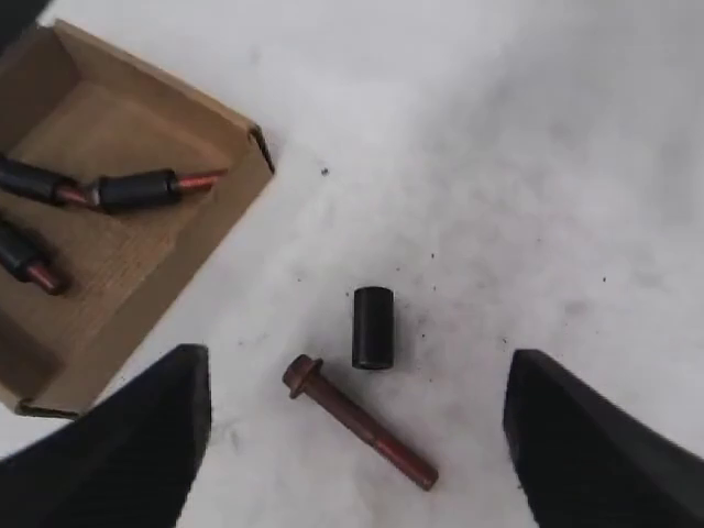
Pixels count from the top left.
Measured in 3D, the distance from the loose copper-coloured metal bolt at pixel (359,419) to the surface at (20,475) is 6.3 inches.
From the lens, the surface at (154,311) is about 9.9 inches away.
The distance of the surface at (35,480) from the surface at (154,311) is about 7.6 inches.
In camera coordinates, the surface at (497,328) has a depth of 9.2 inches.
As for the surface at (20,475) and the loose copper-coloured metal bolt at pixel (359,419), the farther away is the loose copper-coloured metal bolt at pixel (359,419).
